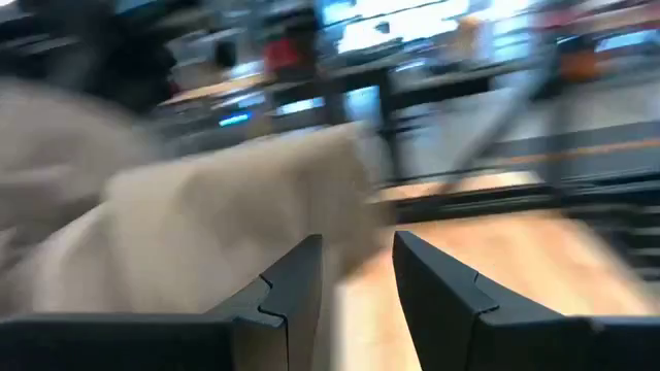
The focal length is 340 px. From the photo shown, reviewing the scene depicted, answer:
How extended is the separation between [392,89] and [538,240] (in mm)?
641

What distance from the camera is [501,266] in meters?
0.53

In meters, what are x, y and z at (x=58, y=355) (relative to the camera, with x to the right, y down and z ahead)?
(-0.028, 0.017, 0.034)

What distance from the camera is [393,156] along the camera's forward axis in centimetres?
112.1

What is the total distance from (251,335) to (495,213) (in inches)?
28.16

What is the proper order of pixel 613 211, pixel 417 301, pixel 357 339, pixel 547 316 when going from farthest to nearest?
pixel 613 211
pixel 357 339
pixel 417 301
pixel 547 316

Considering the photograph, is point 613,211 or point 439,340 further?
point 613,211

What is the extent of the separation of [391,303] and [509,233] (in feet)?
0.91

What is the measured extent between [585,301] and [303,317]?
1.694ft

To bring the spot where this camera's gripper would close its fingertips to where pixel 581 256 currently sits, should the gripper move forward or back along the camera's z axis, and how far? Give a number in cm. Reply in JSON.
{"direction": "forward", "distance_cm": 40.9}

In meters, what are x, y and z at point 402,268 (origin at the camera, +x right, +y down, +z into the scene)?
(0.020, 0.023, 0.097)

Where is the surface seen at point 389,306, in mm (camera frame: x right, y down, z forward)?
(84, 176, 498)

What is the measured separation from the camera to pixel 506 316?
0.06m

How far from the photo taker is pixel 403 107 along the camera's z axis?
1.07 meters

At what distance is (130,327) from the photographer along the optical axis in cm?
3.4

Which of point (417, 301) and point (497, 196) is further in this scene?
point (497, 196)

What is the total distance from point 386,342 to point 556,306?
23.0 centimetres

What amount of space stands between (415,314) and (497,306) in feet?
0.10

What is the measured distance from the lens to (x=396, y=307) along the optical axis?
49.3cm

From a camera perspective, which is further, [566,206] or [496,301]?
[566,206]

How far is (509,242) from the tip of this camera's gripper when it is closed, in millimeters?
569

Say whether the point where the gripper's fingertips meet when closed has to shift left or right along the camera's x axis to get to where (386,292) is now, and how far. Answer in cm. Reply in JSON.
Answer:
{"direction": "right", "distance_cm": 7.5}

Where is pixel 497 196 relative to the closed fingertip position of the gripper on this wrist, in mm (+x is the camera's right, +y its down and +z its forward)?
(328, -4, 573)

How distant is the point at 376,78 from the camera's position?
3.401 feet

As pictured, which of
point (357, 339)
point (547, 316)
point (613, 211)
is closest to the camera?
point (547, 316)

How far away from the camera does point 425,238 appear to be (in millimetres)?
646

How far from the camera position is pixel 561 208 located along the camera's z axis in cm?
64.0
